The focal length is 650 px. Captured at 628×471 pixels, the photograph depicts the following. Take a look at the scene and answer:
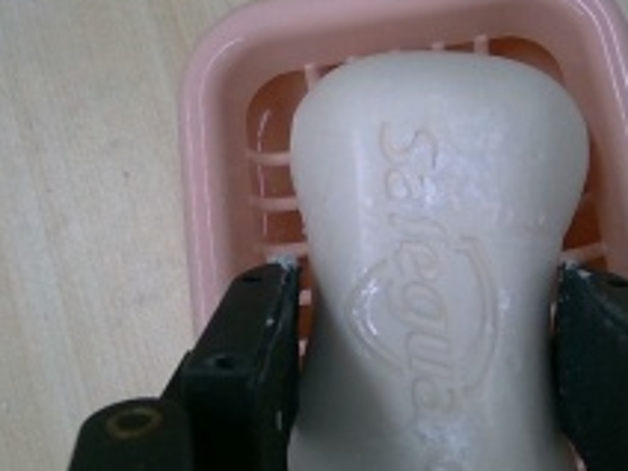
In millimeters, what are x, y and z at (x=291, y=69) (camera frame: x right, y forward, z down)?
(-4, 133, -34)

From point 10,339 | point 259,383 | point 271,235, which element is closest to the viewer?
point 259,383

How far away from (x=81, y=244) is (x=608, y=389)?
0.125 metres

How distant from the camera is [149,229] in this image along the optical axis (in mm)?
157

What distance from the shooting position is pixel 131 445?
2.44 inches

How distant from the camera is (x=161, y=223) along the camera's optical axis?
157 mm

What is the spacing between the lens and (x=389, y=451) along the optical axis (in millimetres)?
80

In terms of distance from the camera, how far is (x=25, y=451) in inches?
5.90

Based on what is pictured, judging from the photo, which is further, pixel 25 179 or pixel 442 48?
pixel 25 179

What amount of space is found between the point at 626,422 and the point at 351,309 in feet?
0.117

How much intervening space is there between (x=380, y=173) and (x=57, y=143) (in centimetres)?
10.9

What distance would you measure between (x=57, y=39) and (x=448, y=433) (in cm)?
14.5

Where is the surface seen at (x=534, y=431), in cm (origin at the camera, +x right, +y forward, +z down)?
(2.9, 8.1, 2.6)

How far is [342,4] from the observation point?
0.421 feet

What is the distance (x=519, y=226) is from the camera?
8.4cm

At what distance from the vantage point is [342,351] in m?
0.084

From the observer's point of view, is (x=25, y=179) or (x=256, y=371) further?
(x=25, y=179)

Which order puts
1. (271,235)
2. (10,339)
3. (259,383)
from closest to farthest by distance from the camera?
(259,383) < (271,235) < (10,339)

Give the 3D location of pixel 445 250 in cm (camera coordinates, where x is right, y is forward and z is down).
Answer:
(1.7, 8.3, 0.2)

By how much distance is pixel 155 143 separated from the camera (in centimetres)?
16.2

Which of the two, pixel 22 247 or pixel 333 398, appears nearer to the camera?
pixel 333 398

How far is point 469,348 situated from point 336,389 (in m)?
0.018
